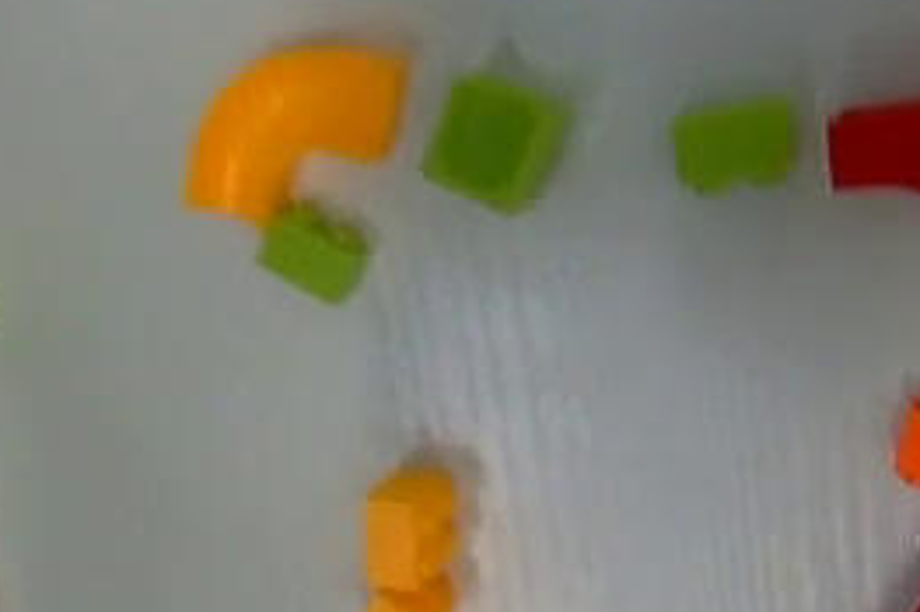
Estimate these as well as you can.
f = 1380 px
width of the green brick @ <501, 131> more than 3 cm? No
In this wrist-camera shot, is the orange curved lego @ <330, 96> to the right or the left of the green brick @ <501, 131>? Left
